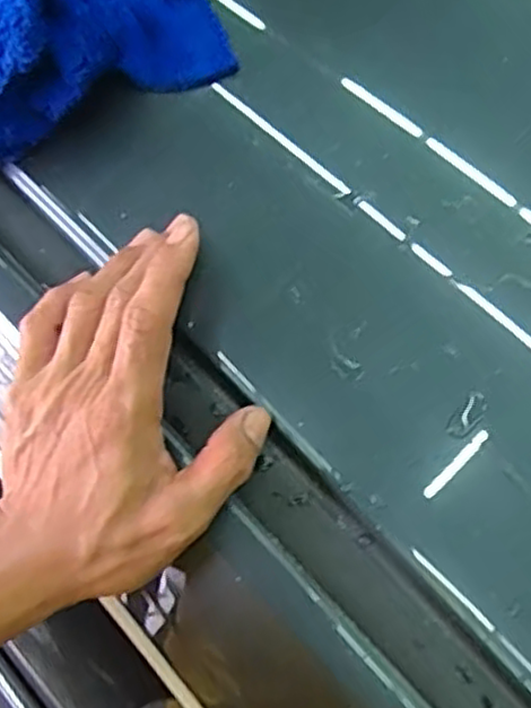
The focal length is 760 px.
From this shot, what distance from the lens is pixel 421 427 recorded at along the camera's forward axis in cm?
34.5

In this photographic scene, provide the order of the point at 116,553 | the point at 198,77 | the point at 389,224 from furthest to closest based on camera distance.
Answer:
the point at 198,77 > the point at 389,224 > the point at 116,553

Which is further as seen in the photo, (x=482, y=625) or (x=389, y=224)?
(x=389, y=224)

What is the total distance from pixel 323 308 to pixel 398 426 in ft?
0.216

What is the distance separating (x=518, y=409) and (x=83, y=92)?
0.870 feet

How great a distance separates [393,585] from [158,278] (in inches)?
6.61

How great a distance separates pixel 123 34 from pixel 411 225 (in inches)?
6.97

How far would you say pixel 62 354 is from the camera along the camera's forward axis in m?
0.347

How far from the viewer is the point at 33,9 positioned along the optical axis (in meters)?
0.353

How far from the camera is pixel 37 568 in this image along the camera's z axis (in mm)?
325

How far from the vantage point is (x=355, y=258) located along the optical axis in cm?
36.8

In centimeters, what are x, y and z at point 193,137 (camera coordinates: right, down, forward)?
(-4.0, -12.0, 41.6)

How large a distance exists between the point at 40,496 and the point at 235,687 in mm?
126

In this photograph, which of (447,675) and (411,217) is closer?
(447,675)

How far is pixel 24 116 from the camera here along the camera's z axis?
0.387 metres

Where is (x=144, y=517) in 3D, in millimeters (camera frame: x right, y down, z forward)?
(-51, 68, 315)

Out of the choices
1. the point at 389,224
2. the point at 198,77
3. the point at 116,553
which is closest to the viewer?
the point at 116,553

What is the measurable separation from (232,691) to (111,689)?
0.830 metres

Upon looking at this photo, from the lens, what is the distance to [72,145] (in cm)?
41.0

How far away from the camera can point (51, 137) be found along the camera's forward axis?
1.321 ft

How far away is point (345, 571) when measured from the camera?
1.114 feet

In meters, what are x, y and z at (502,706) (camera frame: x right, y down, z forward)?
(0.099, 0.147, 0.321)

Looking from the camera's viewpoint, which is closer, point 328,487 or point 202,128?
point 328,487
